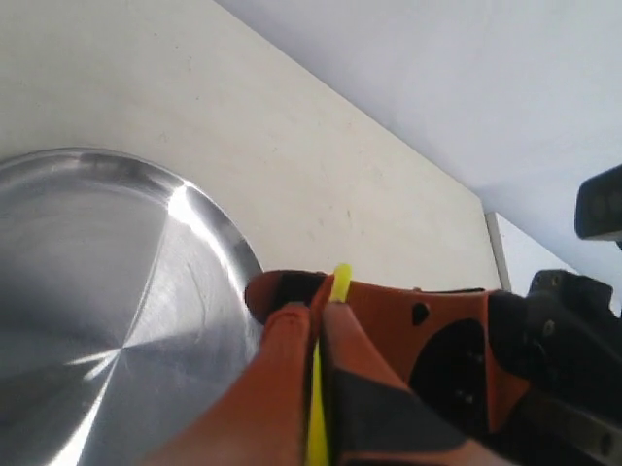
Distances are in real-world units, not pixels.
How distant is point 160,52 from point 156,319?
9.53 inches

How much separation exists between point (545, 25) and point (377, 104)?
0.801ft

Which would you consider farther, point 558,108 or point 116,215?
point 558,108

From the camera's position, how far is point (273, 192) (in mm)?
491

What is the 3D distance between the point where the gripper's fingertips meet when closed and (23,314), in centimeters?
23.3

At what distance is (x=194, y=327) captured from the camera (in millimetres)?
362

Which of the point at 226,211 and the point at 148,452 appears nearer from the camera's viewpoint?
the point at 148,452

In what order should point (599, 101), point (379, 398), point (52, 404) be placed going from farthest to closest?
point (599, 101) > point (52, 404) > point (379, 398)

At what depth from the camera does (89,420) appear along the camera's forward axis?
0.288 metres

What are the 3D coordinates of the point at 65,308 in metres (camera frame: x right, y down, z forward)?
(-0.151, 0.060, 0.298)

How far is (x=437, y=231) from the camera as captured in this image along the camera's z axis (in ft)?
2.518

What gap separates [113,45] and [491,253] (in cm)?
75.6

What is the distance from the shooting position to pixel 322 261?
1.685 feet

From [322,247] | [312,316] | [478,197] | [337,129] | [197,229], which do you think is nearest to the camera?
[312,316]

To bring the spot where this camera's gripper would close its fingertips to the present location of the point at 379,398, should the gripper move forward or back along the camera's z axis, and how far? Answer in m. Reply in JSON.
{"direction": "back", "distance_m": 0.044}

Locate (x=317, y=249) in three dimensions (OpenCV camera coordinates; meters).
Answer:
(0.008, 0.042, 0.514)

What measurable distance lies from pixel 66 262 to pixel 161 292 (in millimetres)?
69

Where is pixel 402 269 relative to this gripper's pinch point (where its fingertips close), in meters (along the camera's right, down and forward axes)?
(0.123, 0.046, 0.520)

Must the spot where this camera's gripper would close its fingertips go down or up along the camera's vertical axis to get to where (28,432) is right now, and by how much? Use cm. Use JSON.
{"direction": "down", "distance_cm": 8.9}

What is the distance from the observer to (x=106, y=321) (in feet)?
1.031

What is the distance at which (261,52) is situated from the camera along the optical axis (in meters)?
0.563

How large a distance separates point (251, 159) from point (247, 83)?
0.313 feet

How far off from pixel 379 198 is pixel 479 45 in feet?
0.790

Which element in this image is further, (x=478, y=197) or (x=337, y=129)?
(x=478, y=197)

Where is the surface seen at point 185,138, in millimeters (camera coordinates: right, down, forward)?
(-110, -65, 424)

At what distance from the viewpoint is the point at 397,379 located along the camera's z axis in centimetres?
8.3

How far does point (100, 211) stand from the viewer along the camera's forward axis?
0.335 metres
